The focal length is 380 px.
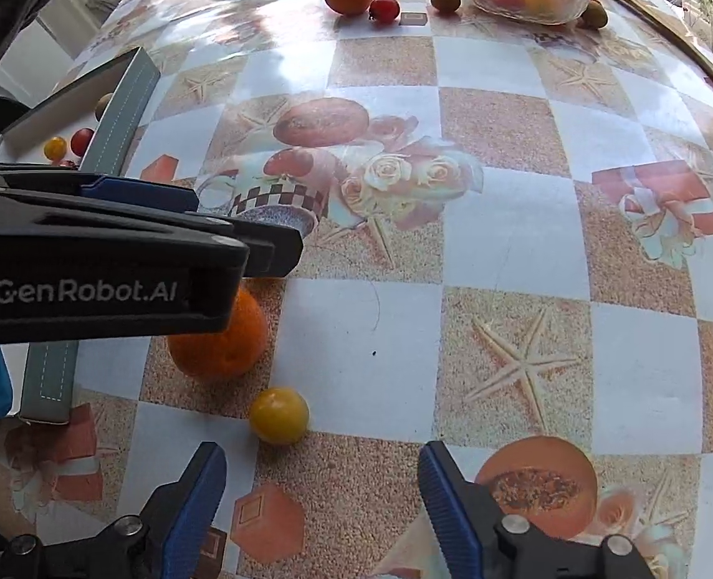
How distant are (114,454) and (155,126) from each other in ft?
0.711

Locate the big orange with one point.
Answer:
(221, 342)

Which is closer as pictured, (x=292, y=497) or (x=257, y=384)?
(x=292, y=497)

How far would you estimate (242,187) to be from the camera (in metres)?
0.189

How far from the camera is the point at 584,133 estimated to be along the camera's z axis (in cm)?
17.5

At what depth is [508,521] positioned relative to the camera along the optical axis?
0.070m

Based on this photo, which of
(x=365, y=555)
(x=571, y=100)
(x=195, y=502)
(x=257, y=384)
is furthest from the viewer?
(x=571, y=100)

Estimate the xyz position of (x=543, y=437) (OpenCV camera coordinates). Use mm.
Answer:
(72, 52, 124)

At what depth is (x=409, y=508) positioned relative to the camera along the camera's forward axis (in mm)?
120

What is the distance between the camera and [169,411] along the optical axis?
0.149 meters

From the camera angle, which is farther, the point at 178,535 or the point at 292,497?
the point at 292,497

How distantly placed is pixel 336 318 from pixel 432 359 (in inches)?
1.64

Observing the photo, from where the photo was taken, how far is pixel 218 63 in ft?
0.812

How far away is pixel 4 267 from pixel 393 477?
13.2cm

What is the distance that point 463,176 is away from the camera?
0.171m

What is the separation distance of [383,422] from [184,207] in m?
0.131

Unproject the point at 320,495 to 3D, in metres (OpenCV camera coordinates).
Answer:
(-0.012, 0.076, 0.126)

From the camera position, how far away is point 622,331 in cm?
13.4
